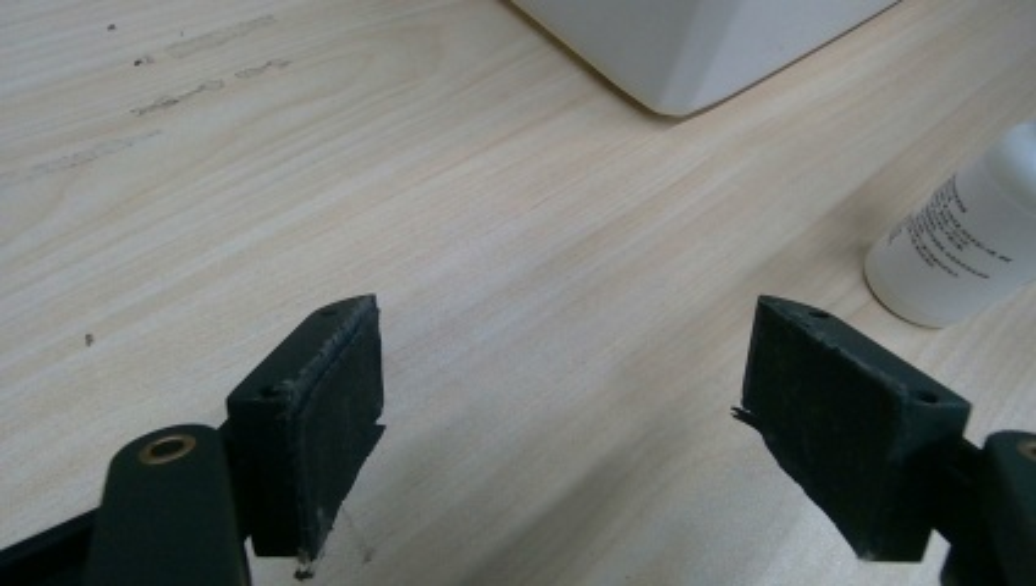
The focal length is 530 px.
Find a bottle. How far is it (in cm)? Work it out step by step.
Location: (966, 230)
Edge pixels: (939, 189), (1018, 288)
Size in pixels = √((1018 - 939)² + (288 - 189)²) = 127 px
True size ≈ 3.0 cm
Depth = focal length · true size / size in pixels = 530 · 3.0 / 127 = 12.5 cm
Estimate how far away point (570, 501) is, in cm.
12.1
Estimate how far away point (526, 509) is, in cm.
12.0
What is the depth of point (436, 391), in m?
0.132
